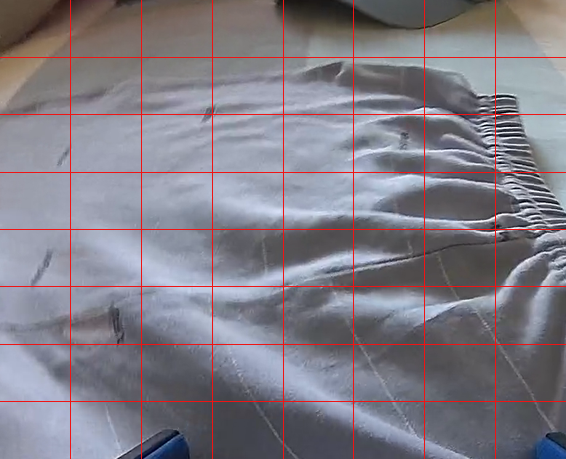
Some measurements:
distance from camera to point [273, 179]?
24.6cm, roughly.
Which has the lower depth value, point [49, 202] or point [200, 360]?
Point [200, 360] is nearer the lens.
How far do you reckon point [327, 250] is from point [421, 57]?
It comes to 21.8cm.
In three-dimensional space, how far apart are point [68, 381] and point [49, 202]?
About 11.8cm apart.
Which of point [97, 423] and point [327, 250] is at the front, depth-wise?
The closer one is point [97, 423].
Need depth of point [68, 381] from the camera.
Roughly 17.3cm from the viewpoint.
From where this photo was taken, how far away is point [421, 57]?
Depth: 35.2cm.
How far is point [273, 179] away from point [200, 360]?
My estimate is 10.6cm.
